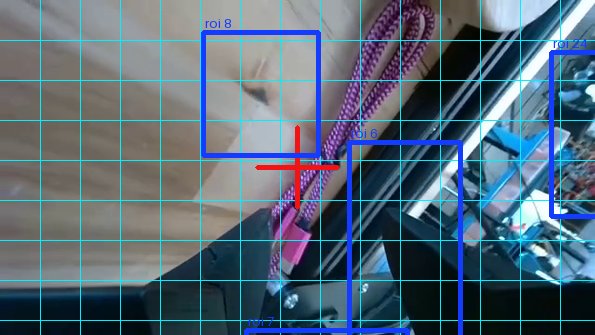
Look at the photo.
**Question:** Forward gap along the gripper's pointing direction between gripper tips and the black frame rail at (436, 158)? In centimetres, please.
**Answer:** 10.2 centimetres

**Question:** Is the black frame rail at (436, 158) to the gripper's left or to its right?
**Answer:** right

